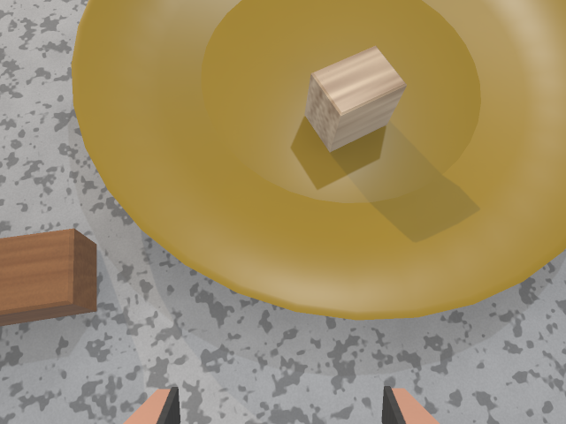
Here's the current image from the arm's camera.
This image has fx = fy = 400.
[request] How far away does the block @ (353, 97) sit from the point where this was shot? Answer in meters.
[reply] 0.153 m
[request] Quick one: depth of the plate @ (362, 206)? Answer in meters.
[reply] 0.169 m
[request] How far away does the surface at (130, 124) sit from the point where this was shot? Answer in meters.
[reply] 0.164 m
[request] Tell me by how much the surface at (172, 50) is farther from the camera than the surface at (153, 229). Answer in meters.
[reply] 0.047 m
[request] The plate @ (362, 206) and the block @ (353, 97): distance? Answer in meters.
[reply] 0.045 m
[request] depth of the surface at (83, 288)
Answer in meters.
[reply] 0.143 m
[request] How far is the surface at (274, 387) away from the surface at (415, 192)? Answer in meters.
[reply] 0.098 m
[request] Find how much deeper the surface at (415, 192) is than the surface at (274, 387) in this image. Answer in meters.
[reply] 0.026 m
